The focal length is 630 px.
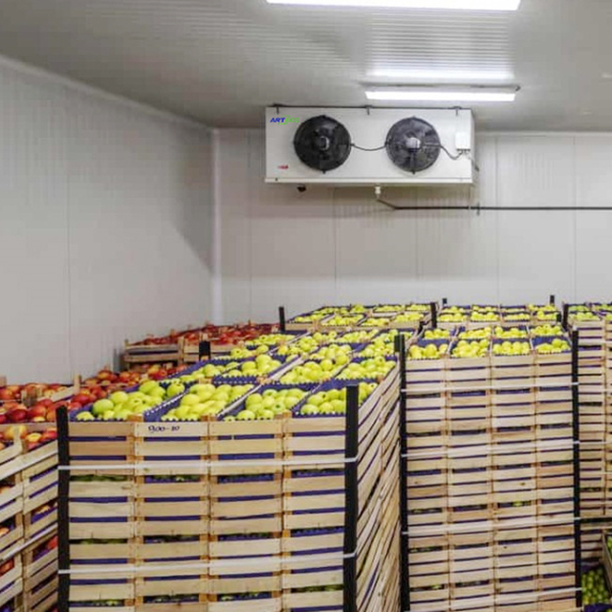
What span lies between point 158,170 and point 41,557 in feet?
14.5

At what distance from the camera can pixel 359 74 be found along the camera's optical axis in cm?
493

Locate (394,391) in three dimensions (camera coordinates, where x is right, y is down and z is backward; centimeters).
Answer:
(44, 43, -314)

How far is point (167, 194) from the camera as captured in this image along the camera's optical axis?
21.3 ft

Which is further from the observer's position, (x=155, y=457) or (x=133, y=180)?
(x=133, y=180)

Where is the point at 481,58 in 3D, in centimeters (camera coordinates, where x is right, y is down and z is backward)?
(125, -176, -449)

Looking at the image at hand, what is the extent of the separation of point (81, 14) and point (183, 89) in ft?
5.93

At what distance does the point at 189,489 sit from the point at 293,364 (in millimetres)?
1477

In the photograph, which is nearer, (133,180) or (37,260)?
(37,260)

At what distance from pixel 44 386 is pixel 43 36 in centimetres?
219

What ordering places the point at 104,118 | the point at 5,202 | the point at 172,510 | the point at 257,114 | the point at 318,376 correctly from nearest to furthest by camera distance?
the point at 172,510
the point at 318,376
the point at 5,202
the point at 104,118
the point at 257,114

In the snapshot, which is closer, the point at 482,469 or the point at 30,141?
the point at 482,469

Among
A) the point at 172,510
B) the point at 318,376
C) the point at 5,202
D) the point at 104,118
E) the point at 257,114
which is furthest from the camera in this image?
the point at 257,114

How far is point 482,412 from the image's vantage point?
349 cm

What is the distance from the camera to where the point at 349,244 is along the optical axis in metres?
7.53

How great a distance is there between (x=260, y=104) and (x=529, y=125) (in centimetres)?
306

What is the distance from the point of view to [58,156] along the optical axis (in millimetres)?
4738

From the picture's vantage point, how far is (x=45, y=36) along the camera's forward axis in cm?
398

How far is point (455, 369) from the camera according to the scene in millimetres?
3434

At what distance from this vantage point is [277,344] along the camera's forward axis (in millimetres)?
4258

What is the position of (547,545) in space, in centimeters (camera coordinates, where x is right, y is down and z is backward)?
(139, 138, -364)

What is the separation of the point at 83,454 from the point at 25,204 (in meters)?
2.85

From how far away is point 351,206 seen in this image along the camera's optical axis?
295 inches
